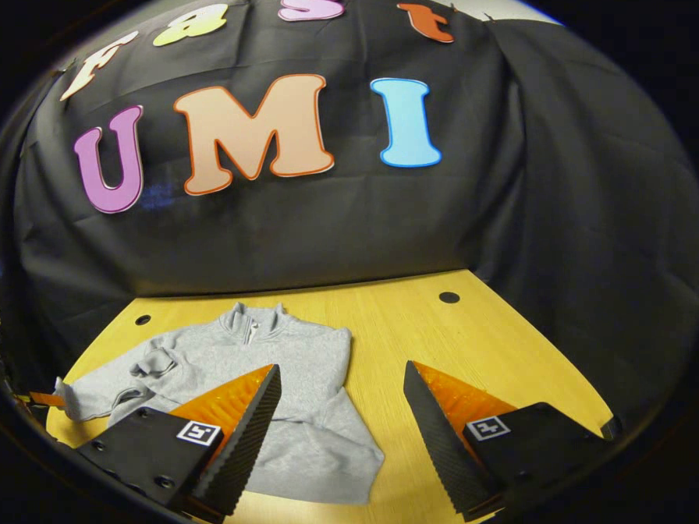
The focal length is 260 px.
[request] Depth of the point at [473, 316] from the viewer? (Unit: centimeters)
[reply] 52
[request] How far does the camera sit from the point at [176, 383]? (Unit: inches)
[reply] 11
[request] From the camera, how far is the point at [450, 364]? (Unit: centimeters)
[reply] 39
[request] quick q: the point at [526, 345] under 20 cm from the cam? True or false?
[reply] False
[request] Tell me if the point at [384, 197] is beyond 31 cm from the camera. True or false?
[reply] True
